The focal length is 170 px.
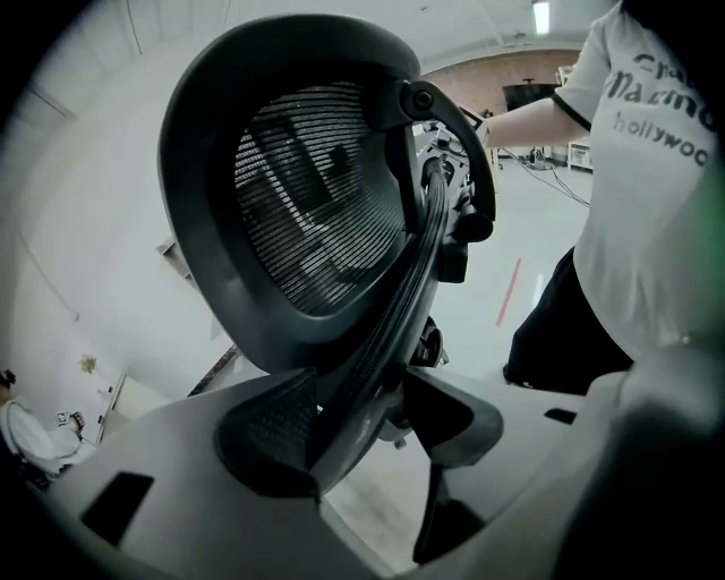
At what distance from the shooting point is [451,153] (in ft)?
0.809

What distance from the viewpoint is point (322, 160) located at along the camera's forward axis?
0.291 feet

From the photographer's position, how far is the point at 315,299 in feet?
0.323

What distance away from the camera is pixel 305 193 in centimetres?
8.7

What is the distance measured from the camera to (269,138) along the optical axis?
6.7cm

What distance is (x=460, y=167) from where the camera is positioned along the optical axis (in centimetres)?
25.4
